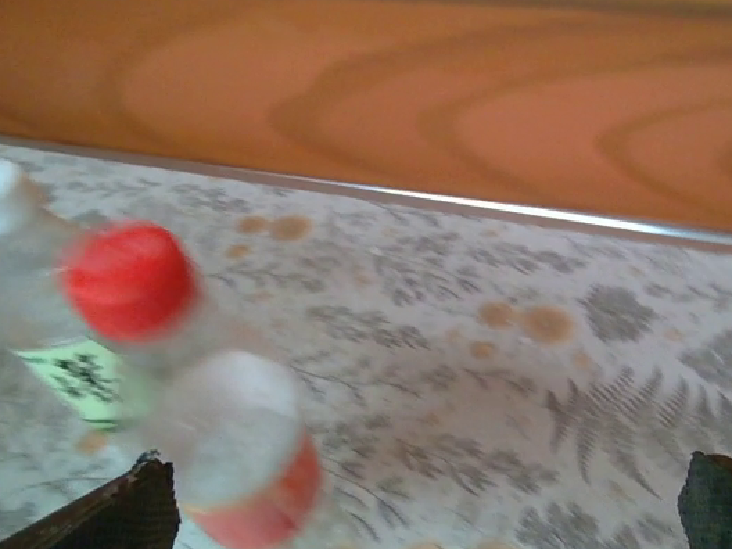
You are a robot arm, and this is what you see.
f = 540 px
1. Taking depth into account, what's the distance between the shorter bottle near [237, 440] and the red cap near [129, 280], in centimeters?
About 6.3 cm
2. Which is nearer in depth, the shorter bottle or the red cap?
The red cap
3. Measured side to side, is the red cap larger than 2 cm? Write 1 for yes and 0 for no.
1
